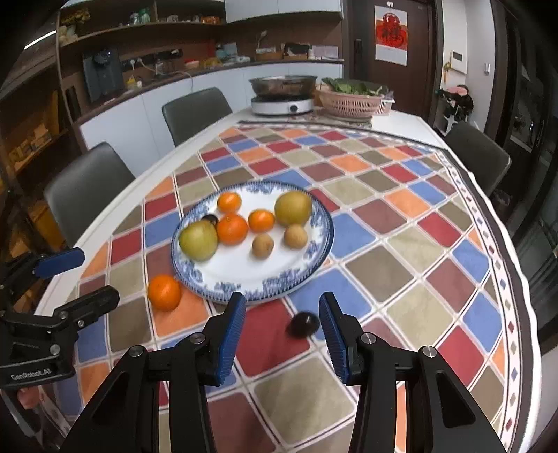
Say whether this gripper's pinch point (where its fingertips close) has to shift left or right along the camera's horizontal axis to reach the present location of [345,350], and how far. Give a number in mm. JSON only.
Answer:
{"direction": "right", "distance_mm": 23}

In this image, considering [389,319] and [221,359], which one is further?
[389,319]

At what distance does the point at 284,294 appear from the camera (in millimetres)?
222

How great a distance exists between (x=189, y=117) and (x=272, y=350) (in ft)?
3.025

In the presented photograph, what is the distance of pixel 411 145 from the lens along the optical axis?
0.500 metres

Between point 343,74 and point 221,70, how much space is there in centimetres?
99.7

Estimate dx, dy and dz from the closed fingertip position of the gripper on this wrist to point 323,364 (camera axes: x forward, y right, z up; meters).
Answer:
(0.040, 0.036, -0.077)

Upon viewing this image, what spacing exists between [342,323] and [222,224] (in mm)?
202

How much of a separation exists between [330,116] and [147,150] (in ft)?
3.020

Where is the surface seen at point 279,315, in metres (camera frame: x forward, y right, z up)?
(0.207, -0.003, -0.076)

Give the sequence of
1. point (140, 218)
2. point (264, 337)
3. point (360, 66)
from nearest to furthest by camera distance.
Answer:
point (264, 337), point (140, 218), point (360, 66)

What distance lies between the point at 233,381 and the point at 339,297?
0.444ft

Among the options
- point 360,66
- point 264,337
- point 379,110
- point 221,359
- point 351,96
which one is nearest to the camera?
point 221,359

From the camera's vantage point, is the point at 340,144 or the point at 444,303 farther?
the point at 340,144

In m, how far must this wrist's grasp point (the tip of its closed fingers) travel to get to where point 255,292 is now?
0.090

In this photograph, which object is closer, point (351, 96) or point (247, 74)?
point (351, 96)

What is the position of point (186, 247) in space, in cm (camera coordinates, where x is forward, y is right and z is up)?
(23.1, -11.1, -0.9)

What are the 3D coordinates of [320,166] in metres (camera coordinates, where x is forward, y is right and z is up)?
(0.407, 0.076, 0.148)

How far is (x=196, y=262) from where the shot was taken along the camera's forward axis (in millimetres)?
249

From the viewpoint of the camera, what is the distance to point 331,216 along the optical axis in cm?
27.9

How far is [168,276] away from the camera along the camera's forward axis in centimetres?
21.2

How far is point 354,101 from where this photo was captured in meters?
0.540

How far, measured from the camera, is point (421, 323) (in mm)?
183

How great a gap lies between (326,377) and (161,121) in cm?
130.9

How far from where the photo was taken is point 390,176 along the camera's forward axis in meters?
0.375

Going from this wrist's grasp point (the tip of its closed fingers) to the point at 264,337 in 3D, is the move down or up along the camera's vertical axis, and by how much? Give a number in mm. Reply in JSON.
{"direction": "down", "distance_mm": 57}

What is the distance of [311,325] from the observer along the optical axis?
179 millimetres
